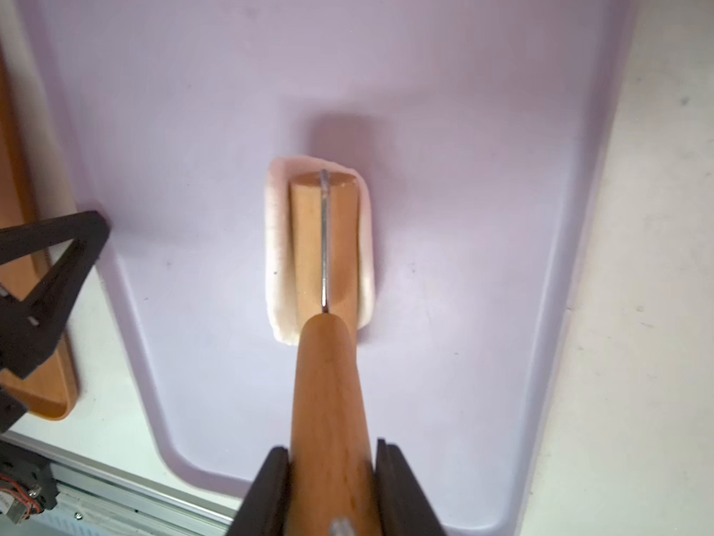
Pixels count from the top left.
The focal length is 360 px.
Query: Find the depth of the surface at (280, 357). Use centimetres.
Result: 23.8 centimetres or so.
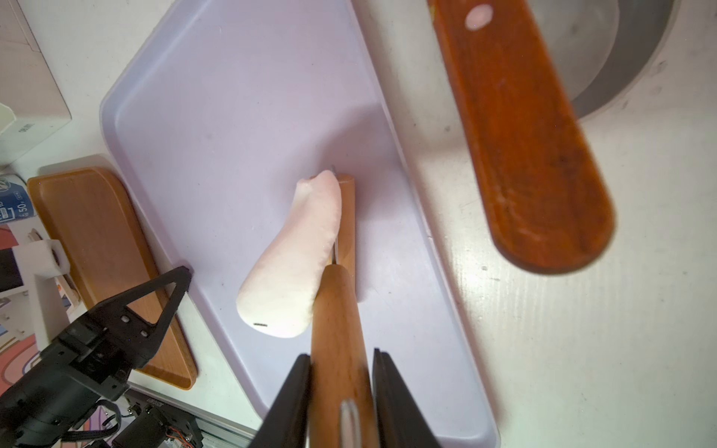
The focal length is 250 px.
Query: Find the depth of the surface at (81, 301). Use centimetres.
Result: 45.0 centimetres or so.
